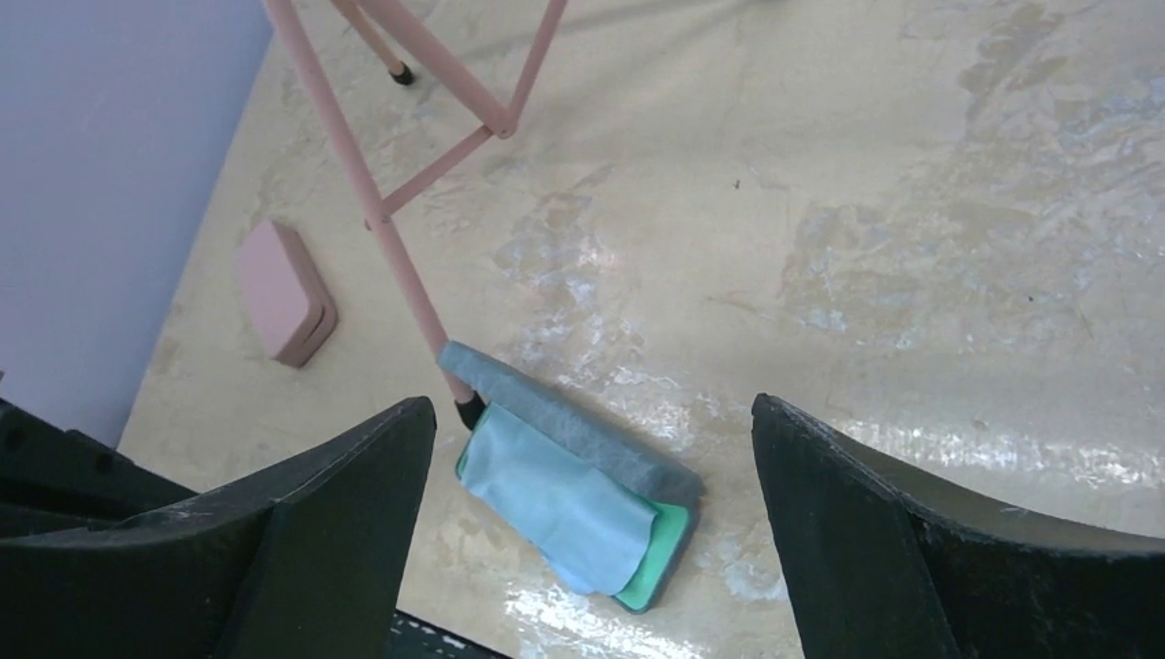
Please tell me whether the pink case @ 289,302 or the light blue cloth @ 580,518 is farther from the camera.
pink case
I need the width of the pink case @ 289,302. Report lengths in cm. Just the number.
8
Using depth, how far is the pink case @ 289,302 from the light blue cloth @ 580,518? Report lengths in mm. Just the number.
349
